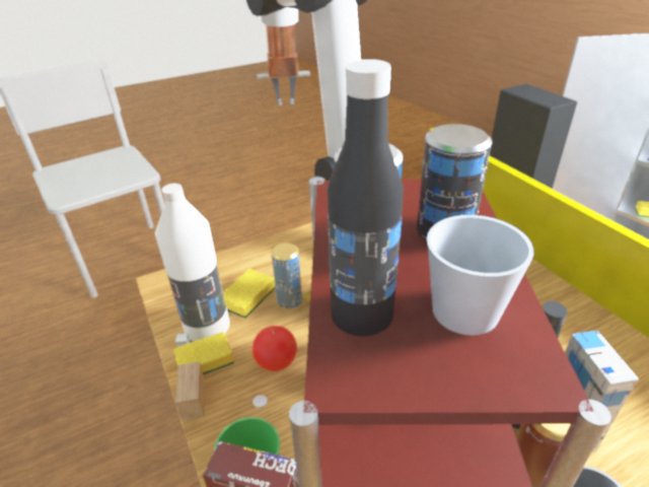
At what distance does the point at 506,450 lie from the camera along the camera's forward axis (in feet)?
1.684

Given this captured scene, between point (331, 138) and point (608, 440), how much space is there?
2.301 feet

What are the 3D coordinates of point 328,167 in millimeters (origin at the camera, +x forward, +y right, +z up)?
(965, 7, 155)

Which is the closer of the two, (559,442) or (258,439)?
(559,442)

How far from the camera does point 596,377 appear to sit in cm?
61.9

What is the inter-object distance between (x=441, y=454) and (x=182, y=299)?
514 mm

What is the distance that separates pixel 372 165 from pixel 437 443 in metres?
0.345

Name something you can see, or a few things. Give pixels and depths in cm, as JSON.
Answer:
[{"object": "block", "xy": [190, 391], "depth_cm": 75.0}, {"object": "sponge", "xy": [206, 353], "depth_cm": 83.7}, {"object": "can", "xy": [451, 175], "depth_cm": 47.6}, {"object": "bottle", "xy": [191, 266], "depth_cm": 78.9}]

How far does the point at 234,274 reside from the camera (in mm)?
1057

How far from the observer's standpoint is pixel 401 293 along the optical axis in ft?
1.553

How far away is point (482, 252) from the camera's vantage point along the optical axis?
1.466 ft

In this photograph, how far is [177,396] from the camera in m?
0.743

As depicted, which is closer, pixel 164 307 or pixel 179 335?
pixel 179 335

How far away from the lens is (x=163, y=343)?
89.9 centimetres

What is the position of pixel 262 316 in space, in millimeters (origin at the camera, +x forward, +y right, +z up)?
(949, -126, -146)

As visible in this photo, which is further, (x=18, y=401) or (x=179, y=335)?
(x=18, y=401)

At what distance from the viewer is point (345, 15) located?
839mm

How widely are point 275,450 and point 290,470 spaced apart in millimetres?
164
